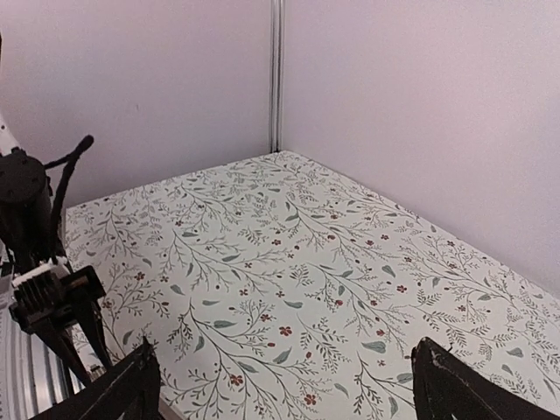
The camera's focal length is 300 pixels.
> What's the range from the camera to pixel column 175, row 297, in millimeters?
417
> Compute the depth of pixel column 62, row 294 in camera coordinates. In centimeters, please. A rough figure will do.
17
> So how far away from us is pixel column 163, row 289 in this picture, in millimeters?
428
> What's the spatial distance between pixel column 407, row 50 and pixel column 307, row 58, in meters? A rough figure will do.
0.32
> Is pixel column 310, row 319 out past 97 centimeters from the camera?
no
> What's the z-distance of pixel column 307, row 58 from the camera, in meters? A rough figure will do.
0.78
